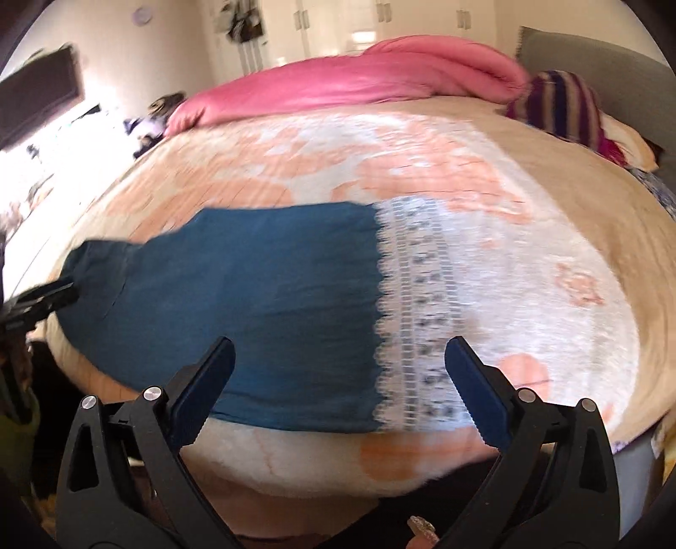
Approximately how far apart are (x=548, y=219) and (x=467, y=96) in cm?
101.7

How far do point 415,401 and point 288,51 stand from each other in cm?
293.4

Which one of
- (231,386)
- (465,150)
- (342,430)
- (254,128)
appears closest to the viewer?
(342,430)

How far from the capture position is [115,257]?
26.4cm

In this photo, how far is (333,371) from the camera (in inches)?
6.18

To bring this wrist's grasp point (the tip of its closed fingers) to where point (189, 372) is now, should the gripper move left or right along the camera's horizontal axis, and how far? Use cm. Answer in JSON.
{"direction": "left", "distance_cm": 5.3}

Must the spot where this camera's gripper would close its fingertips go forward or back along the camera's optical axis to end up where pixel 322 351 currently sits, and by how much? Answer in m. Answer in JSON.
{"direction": "forward", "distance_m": 0.038}

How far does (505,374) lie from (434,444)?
6.6 centimetres

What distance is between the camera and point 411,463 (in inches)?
4.92

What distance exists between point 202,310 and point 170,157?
2.172 feet

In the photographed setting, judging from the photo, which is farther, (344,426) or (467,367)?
(344,426)

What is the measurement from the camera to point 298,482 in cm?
12.7

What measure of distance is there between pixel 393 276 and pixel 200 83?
351.6cm

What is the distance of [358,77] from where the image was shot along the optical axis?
2.311ft

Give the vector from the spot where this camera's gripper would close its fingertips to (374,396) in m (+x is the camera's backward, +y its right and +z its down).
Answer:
(-0.013, 0.021, 0.040)

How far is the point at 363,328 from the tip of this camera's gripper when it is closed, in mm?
48

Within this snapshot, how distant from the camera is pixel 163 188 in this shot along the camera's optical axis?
0.441 m

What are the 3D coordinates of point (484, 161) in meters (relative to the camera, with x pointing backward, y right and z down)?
(-0.329, 0.227, -0.168)

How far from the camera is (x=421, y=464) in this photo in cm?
12.3

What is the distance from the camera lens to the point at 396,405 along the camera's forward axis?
136mm

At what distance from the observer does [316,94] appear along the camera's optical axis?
0.728 meters

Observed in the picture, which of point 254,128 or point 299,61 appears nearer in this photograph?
point 254,128

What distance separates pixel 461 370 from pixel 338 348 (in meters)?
0.092

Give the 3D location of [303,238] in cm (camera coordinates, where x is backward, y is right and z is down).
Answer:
(-24.8, -3.3, -3.0)

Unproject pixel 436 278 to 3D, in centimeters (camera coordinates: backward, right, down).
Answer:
(-19.4, 7.8, 0.7)

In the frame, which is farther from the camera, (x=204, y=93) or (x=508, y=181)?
(x=204, y=93)

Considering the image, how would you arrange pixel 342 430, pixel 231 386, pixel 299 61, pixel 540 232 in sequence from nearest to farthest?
pixel 342 430, pixel 231 386, pixel 540 232, pixel 299 61
